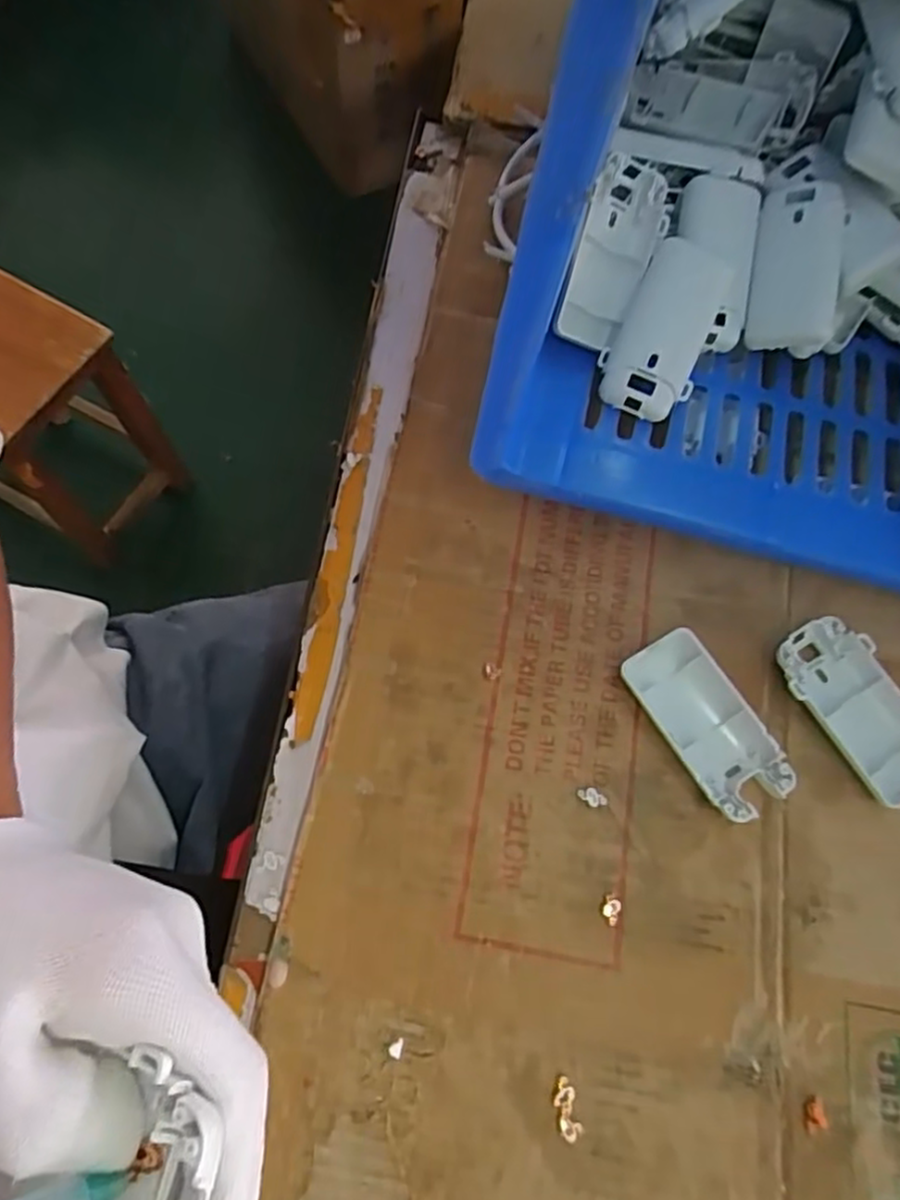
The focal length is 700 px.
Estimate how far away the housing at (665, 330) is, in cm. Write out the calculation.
Edges: (699, 246), (627, 415)
Physical size ≈ 10.1 cm
Size in the image = √((699 - 627)² + (415 - 246)²) = 184 px
Distance from the camera = focal length · physical size / size in the image = 700 · 10.1 / 184 = 38.4 cm
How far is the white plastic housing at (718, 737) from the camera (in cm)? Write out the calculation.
Edges: (637, 651), (757, 818)
Physical size ≈ 10.6 cm
Size in the image = √((757 - 637)² + (818 - 651)²) = 206 px
Distance from the camera = focal length · physical size / size in the image = 700 · 10.6 / 206 = 36.0 cm
